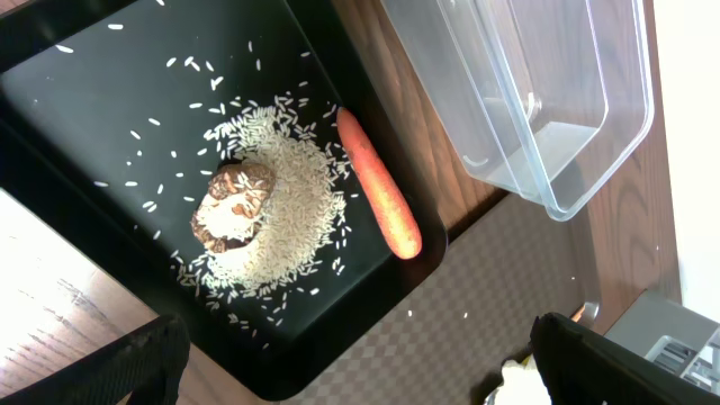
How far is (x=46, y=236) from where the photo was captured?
8.15 inches

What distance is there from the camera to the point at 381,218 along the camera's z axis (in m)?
0.293

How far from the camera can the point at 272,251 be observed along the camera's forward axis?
0.272m

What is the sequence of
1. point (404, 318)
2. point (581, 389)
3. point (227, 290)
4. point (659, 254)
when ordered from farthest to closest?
point (659, 254) → point (404, 318) → point (227, 290) → point (581, 389)

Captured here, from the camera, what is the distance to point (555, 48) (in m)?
0.316

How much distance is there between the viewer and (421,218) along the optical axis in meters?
0.303

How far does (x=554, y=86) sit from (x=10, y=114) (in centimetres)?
39.9

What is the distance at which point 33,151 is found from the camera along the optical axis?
19.5cm

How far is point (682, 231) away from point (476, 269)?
465 millimetres

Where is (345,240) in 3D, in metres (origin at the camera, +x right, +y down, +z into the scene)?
(-0.014, 0.031, 0.305)

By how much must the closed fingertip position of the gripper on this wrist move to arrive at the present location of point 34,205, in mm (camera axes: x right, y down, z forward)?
(-161, -33, 82)

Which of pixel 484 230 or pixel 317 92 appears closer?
pixel 317 92

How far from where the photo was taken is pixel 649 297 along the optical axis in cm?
60.4

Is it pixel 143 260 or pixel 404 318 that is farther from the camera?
pixel 404 318

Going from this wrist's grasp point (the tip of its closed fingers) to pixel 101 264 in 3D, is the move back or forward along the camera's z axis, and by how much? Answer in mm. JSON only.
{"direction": "forward", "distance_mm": 98}

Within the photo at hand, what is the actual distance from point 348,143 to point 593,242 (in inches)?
16.31

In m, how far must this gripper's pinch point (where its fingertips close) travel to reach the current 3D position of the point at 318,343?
0.224

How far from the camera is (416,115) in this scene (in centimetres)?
30.6

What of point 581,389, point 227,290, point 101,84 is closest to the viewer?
point 581,389

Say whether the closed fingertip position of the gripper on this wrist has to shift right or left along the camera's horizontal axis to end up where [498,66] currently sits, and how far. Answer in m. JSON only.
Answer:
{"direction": "right", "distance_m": 0.078}

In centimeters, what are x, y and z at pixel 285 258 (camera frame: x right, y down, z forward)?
(-5.9, 4.2, 27.9)

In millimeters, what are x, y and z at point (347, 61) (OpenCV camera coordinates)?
(-10, -94, 242)

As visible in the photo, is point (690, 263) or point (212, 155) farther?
point (690, 263)

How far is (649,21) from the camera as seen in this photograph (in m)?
0.431

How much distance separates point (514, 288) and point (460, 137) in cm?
22.4

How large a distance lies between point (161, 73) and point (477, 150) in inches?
9.21
